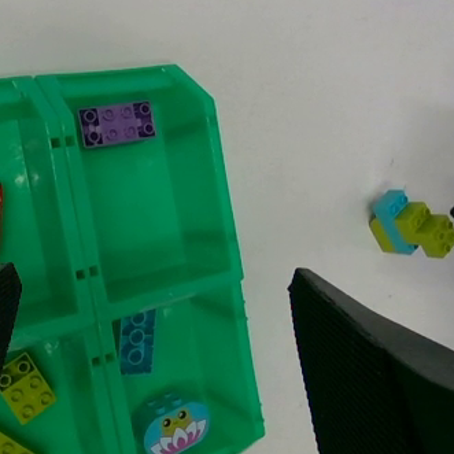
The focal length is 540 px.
Q1. If paint floods the photo upward from the bottom, does the blue lego at (137, 329) stay clear of it longer than the purple brick at (113, 124)?
A1. no

Q2. Scanning the image from right to left, would you reach the purple brick at (113, 124) before or after the gripper?
A2. after

